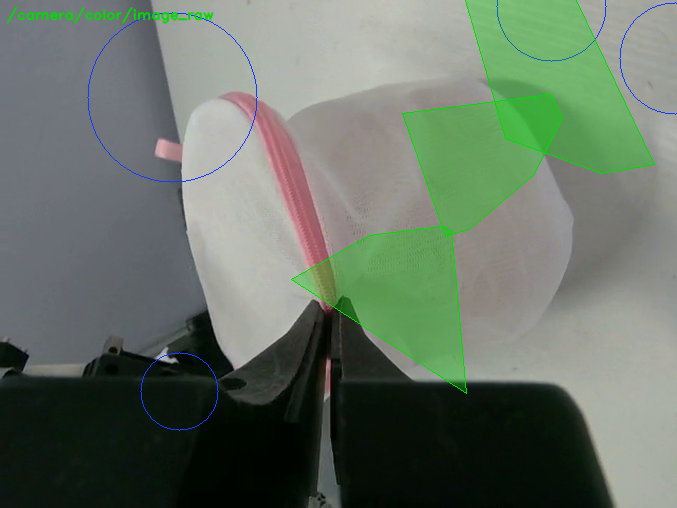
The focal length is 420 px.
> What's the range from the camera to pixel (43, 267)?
0.610 metres
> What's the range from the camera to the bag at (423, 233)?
0.166 metres
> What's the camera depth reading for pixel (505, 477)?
0.029 metres
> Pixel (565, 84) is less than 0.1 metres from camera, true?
no
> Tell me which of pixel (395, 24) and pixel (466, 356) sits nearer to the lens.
pixel (395, 24)
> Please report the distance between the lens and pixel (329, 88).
0.336 metres
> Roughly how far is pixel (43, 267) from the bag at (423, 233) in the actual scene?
0.655 metres
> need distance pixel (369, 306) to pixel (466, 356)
0.223 metres
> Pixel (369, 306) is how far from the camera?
0.157 metres
